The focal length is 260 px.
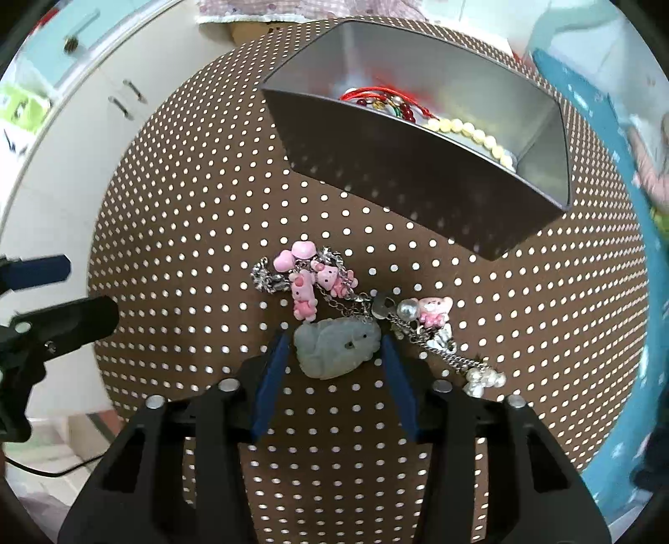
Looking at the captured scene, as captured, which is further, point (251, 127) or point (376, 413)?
point (251, 127)

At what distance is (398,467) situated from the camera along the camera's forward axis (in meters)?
0.11

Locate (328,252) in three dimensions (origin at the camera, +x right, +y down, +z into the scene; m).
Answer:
(-0.003, -0.011, 0.134)

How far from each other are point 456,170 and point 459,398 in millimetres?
78

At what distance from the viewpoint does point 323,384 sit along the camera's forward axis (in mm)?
121

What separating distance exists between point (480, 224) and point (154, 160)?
9.67 inches

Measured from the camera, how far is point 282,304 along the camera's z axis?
5.24 inches

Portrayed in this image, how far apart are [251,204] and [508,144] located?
178 millimetres

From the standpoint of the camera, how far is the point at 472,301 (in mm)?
124

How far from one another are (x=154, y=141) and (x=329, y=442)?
0.911 ft

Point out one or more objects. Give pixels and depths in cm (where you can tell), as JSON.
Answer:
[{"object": "cream bead bracelet", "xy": [472, 132]}, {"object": "pale green jade pendant", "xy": [336, 345], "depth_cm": 11.5}, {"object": "metal tin", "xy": [397, 167], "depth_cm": 10.0}, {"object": "red cord bracelet", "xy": [389, 90]}, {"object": "brown dotted tablecloth", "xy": [188, 209], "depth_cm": 15.5}]

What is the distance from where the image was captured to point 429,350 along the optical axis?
0.12 m

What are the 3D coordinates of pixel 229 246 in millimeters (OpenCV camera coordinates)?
(-62, -16, 144)

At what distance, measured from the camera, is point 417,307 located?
0.392ft

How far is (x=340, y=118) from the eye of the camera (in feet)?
0.28

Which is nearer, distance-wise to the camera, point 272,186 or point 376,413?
point 376,413

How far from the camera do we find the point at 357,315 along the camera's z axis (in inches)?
4.91

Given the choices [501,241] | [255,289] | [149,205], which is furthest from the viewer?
[149,205]
